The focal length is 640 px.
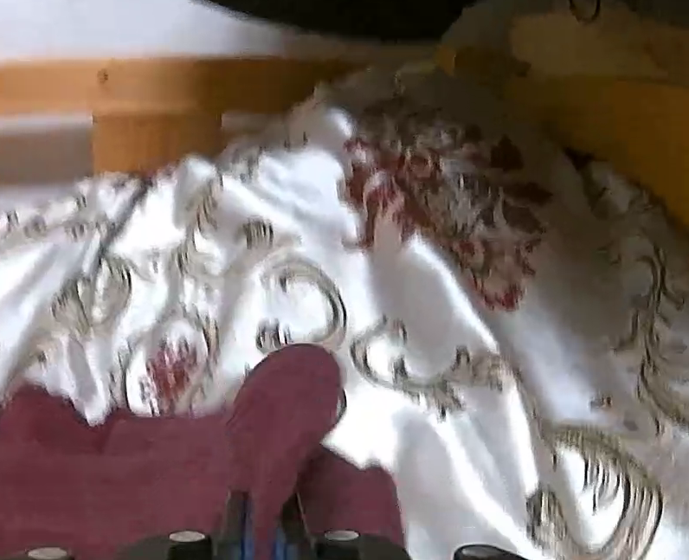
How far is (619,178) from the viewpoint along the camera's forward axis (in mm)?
376

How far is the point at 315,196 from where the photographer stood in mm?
375

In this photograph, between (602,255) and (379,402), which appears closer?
(379,402)

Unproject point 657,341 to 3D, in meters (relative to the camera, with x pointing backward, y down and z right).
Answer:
(-0.264, 0.024, 0.142)

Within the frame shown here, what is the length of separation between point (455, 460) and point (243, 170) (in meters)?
0.282

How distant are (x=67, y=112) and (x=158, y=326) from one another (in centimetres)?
31.6

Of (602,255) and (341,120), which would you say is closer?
(602,255)

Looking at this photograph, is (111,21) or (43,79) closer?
(43,79)

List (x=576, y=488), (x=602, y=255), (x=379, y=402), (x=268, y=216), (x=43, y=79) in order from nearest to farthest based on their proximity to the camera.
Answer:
(x=576, y=488)
(x=379, y=402)
(x=602, y=255)
(x=268, y=216)
(x=43, y=79)

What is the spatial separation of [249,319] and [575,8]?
0.274 m

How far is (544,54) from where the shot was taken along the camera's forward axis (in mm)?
525

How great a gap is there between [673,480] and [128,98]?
521 millimetres

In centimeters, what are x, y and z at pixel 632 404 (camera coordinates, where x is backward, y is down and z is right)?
(-23.4, 4.6, 11.6)

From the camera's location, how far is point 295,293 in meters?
0.319

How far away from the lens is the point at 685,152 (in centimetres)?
32.7

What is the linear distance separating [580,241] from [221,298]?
7.85 inches

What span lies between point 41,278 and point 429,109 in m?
0.273

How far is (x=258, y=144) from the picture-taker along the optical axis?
1.547ft

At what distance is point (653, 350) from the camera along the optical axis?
260mm

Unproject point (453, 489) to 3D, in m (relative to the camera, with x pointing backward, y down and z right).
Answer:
(-0.191, 0.064, 0.035)

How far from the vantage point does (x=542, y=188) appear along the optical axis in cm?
38.3

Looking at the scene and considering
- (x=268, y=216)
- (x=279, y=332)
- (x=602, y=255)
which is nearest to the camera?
(x=279, y=332)

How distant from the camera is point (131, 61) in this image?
0.536 meters
